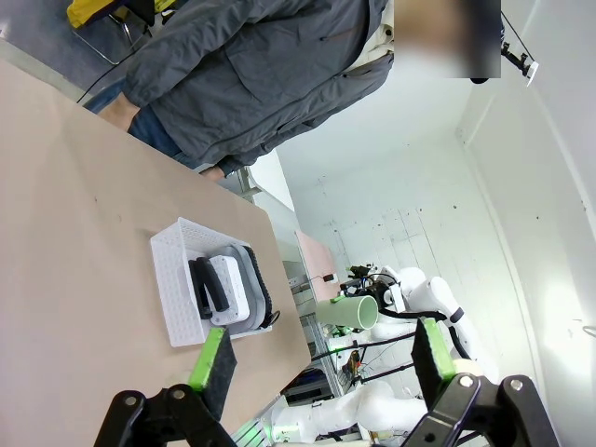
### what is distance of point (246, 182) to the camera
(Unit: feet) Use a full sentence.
As far as I can tell, point (246, 182) is 4.9 feet from the camera.

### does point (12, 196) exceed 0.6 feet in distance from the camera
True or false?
True.

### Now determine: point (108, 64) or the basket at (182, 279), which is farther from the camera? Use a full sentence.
Between point (108, 64) and the basket at (182, 279), the more distant from the lens is point (108, 64).

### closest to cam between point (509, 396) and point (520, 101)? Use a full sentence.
The nearer to the camera, of point (509, 396) and point (520, 101), is point (509, 396).

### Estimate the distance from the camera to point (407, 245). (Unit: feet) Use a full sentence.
The camera sees point (407, 245) at a depth of 12.4 feet.

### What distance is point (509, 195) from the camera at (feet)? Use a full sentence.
Point (509, 195) sits 9.7 feet from the camera.

